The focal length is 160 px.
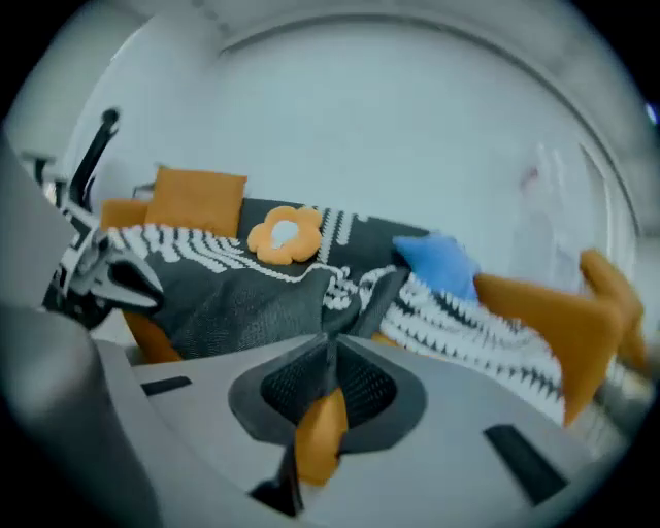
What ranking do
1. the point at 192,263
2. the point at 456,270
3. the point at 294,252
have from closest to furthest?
the point at 192,263 < the point at 456,270 < the point at 294,252

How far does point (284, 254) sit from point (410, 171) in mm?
666

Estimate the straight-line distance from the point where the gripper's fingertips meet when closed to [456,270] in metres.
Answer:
0.462

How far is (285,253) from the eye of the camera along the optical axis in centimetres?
54.8

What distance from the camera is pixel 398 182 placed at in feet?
2.076

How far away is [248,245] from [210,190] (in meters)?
0.384

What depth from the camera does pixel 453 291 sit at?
0.373 metres

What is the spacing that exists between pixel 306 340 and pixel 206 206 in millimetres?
852

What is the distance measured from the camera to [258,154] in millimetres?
771

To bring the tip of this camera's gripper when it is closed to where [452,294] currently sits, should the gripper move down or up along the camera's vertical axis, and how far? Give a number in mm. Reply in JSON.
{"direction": "down", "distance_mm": 39}

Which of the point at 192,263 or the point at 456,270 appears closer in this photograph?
the point at 192,263

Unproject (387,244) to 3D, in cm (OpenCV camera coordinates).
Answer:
(21.3, -6.6, 58.9)

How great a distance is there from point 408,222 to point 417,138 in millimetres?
442

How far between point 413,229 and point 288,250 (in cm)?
49.8

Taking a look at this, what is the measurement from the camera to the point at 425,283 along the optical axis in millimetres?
419

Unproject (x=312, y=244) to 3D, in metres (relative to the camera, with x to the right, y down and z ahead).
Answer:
(-0.073, -0.062, 0.563)

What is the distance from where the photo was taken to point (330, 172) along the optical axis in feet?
2.277

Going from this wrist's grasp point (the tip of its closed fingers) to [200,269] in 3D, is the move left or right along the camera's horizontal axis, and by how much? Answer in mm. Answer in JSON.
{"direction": "left", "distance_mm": 291}

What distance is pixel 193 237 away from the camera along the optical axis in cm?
49.2

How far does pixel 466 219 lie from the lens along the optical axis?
575mm

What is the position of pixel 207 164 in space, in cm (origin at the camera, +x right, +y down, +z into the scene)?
(-94.5, -73.6, 87.2)

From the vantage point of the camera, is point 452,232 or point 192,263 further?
point 452,232

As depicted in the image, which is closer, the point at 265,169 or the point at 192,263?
the point at 192,263

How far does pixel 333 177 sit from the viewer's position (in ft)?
2.271

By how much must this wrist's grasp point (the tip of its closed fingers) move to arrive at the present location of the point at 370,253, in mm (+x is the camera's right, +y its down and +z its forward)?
(154, -87, 488)

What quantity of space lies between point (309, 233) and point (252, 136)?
0.849 m

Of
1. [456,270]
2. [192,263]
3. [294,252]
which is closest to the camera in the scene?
[192,263]
